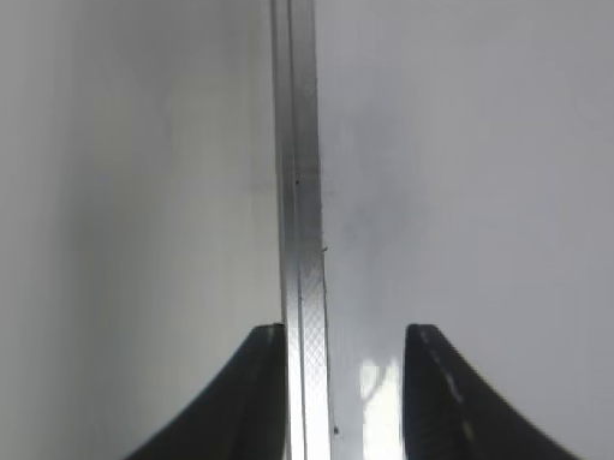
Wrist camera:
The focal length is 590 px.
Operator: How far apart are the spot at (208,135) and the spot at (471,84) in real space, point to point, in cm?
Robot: 12.0 cm
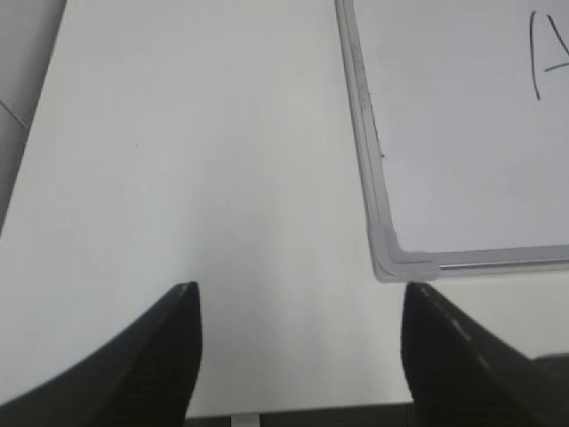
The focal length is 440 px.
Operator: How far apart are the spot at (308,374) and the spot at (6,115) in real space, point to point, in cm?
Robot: 41.0 cm
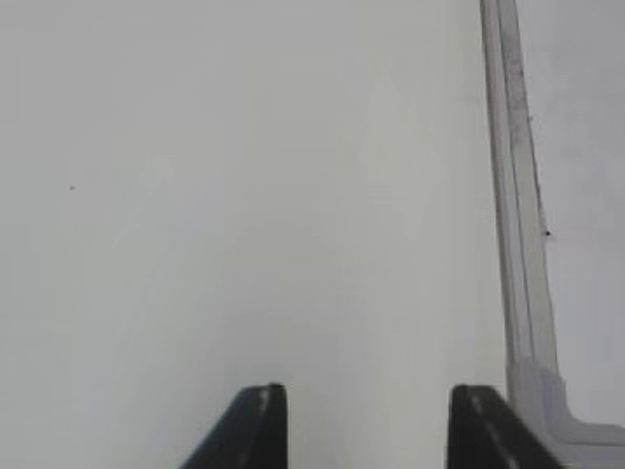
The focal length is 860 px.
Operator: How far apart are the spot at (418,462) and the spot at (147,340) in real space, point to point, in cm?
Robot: 13.5 cm
